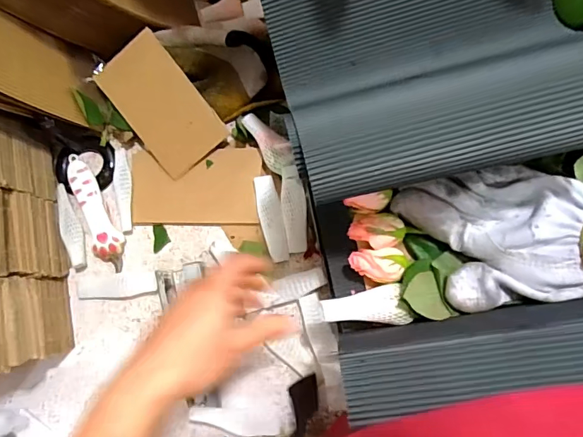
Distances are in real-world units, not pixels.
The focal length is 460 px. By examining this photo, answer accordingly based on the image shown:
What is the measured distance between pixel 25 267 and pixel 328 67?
330mm

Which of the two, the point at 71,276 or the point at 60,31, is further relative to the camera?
the point at 71,276

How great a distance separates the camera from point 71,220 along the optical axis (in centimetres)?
49.1

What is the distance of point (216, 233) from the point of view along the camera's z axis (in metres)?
0.482

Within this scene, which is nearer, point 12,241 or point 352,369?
point 352,369

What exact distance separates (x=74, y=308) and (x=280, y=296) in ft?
0.742

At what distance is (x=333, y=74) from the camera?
1.179 ft

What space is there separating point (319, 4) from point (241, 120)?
160mm

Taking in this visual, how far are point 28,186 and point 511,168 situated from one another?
44.9cm

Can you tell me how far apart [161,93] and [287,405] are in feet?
1.112

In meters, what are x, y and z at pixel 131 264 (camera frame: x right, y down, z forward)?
(-0.173, 0.050, 0.492)

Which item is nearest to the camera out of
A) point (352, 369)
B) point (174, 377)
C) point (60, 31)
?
point (352, 369)

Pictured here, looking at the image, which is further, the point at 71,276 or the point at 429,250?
the point at 71,276

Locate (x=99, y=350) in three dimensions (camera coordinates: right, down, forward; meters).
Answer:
(-0.203, 0.139, 0.478)

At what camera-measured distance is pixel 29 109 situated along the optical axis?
16.79 inches

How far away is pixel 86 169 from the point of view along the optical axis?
1.608 ft

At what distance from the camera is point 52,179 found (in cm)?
49.0

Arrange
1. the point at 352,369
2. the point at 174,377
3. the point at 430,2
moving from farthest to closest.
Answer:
the point at 430,2
the point at 174,377
the point at 352,369

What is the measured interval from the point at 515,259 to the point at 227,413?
0.294 meters

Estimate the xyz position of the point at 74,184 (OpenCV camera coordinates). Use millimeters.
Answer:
(-231, -36, 481)

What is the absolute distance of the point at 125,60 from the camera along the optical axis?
469 mm

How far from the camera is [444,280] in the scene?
38.2 centimetres

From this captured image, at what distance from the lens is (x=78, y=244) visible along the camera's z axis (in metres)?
0.490
